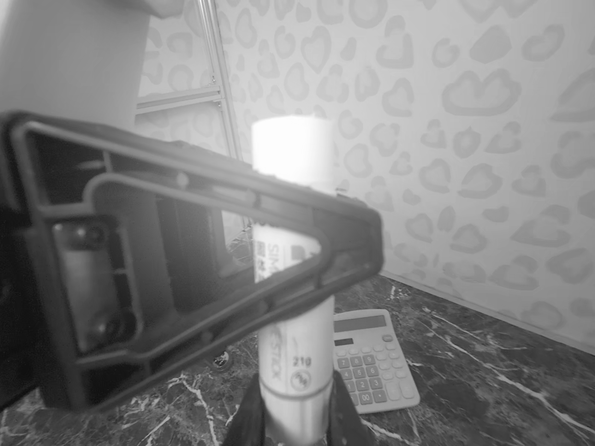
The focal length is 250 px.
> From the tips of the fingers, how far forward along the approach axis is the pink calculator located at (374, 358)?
215mm
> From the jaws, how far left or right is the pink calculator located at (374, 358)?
Right: 139mm
